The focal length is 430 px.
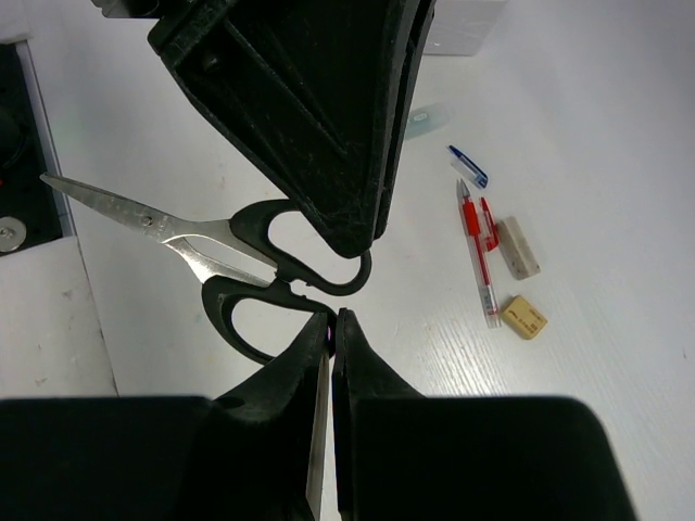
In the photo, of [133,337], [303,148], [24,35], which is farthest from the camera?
[24,35]

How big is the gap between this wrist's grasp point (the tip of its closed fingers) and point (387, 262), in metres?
0.224

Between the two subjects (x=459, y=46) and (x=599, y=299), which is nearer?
(x=599, y=299)

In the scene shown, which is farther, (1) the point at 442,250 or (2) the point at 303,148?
(1) the point at 442,250

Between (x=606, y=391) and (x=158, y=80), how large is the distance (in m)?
0.483

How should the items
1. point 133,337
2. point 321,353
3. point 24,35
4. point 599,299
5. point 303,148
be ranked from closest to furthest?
point 321,353 → point 303,148 → point 133,337 → point 599,299 → point 24,35

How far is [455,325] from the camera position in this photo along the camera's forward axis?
0.360 m

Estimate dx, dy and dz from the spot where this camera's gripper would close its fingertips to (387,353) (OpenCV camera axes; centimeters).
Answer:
(3.6, 5.4, 20.2)

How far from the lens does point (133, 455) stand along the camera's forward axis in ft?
0.102

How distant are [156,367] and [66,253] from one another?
0.125 meters

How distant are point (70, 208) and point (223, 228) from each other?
290 mm

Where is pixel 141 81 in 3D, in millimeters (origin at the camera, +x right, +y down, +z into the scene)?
(-194, -170, 397)

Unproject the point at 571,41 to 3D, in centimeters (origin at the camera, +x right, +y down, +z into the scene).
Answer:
(22.8, -22.8, 43.6)

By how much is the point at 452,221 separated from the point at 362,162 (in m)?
0.267

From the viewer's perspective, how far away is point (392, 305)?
361 millimetres

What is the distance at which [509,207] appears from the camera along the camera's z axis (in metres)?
0.388

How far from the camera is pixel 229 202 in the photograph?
0.374 metres

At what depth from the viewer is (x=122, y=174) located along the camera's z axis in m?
0.375

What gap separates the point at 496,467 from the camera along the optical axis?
30mm

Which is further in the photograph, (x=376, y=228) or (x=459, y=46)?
(x=459, y=46)

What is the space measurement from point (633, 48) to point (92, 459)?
1.854 feet

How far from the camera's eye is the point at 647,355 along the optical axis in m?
0.362

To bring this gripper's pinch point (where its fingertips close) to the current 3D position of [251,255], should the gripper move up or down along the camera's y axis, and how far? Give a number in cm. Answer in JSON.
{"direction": "up", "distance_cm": 2.2}

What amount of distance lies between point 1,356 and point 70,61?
271 mm

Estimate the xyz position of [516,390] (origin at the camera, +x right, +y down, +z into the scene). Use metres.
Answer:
(0.137, 0.104, 0.349)

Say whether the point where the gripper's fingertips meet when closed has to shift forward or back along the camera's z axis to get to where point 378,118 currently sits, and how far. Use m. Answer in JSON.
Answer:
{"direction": "back", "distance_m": 0.030}

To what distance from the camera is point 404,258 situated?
0.371 m
